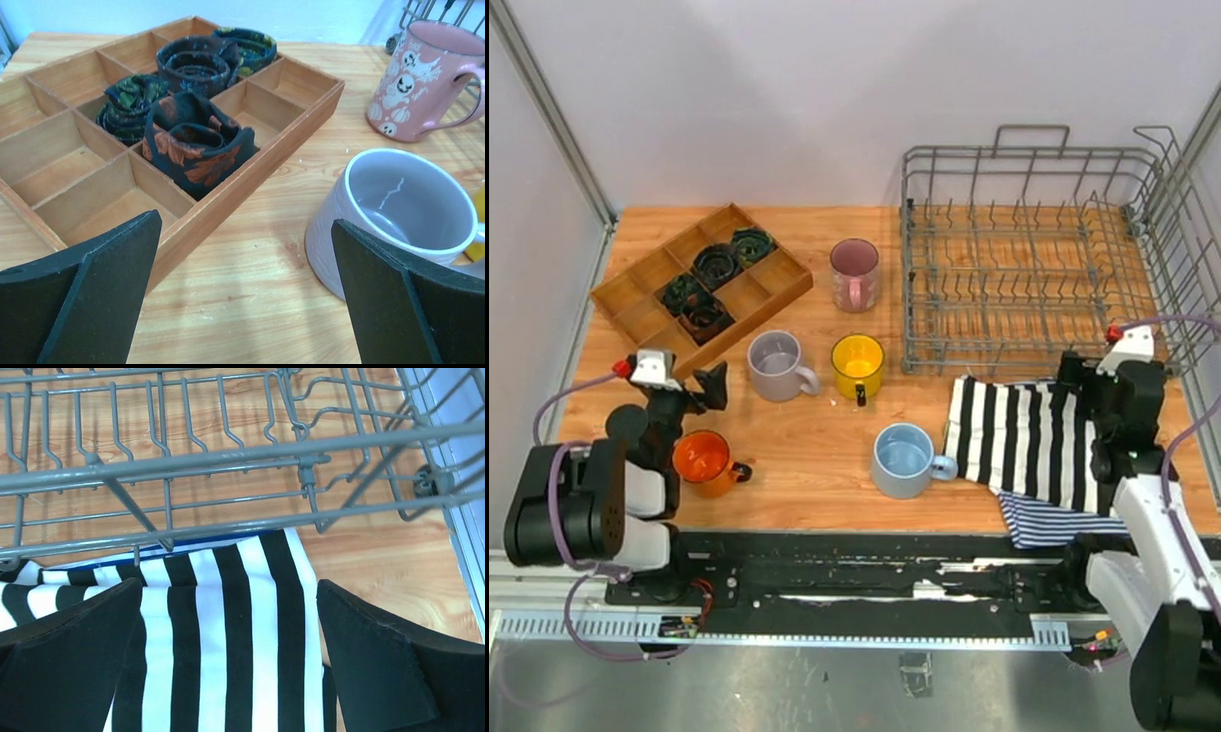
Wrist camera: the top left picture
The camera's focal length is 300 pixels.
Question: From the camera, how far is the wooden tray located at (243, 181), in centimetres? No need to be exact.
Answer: 26

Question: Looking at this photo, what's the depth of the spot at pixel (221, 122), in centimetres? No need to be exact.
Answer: 26

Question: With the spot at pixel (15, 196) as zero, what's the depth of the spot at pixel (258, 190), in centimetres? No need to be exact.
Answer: 9

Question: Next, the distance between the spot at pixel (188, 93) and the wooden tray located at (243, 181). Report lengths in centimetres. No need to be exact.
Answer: 10

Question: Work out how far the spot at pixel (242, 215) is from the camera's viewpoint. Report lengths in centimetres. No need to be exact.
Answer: 28

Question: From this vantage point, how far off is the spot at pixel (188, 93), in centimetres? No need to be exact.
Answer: 27

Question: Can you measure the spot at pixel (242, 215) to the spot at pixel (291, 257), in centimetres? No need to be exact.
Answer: 6

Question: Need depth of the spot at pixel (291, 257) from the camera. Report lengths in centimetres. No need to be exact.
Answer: 25

